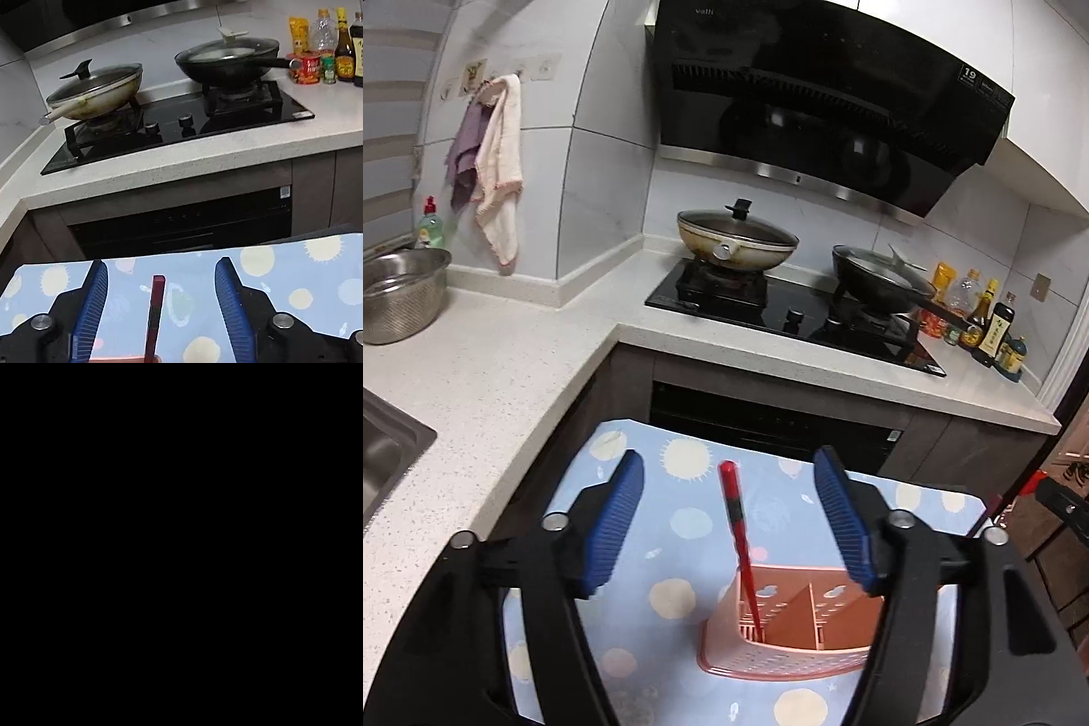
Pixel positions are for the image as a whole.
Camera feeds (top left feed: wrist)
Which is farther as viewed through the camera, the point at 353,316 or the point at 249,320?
the point at 353,316

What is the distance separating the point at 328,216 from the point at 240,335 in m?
0.749

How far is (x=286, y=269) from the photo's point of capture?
382 millimetres

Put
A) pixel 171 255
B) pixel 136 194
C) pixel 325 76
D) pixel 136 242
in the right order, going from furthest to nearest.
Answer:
1. pixel 325 76
2. pixel 136 242
3. pixel 136 194
4. pixel 171 255

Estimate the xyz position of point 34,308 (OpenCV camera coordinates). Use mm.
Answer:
(-248, 216, 406)

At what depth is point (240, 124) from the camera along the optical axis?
70.5 centimetres

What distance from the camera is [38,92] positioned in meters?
1.067

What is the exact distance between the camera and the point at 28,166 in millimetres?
841

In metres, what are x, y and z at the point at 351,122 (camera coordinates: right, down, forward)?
(0.423, -0.150, 0.609)

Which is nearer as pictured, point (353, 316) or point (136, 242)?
point (353, 316)

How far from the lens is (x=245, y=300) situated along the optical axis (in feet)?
0.282

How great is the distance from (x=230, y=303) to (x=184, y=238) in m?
0.656

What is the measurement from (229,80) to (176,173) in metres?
0.332

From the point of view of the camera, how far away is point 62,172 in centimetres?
71.8

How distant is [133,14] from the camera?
0.885m

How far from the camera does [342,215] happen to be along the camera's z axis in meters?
0.711

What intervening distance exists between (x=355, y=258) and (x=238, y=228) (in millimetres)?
380
